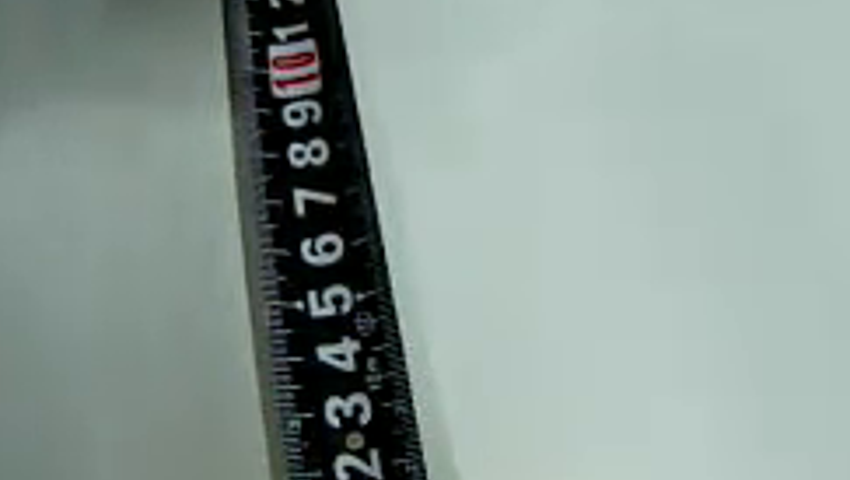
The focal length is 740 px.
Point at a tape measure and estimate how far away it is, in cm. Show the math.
Position in the image: (337, 376)
Opposite edges: (249, 274), (384, 249)
Apparent size = sqrt((384 - 249)^2 + (274 - 249)^2) = 137 px
Actual size: about 2.3 cm
Depth = focal length * actual size / apparent size = 740 * 2.3 / 137 = 12.4 cm
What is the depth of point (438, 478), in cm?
13.0
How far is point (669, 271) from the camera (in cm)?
14.3
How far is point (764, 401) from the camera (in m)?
0.13
